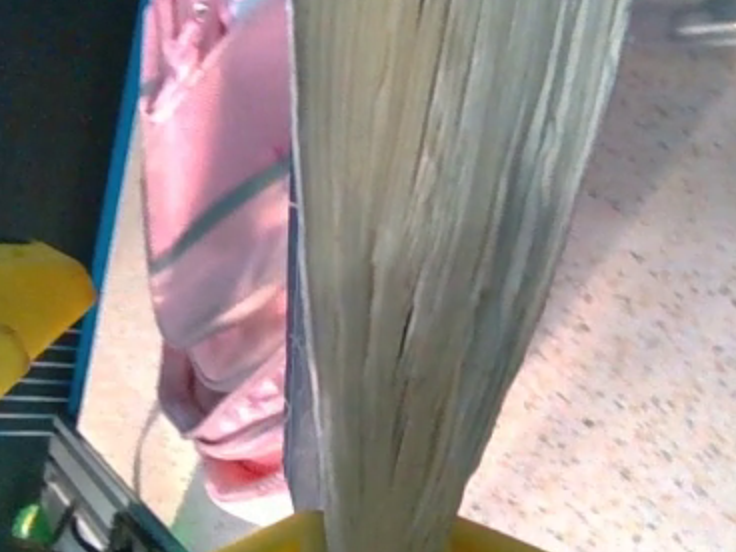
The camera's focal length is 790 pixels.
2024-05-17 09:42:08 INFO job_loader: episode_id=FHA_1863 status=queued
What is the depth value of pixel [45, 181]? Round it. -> about 30 inches
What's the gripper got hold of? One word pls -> Book
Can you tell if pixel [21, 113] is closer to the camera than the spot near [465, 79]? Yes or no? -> no
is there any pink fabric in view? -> Yes, left of centre.
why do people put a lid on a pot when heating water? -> The lid traps heat and steam, so the water boils faster.
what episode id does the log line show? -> The episode id is FHA_1863.
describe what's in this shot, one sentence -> A close-up of the page edges of a thick book between yellow gripper fingers, with pink fabric and a pale speckled surface behind it.
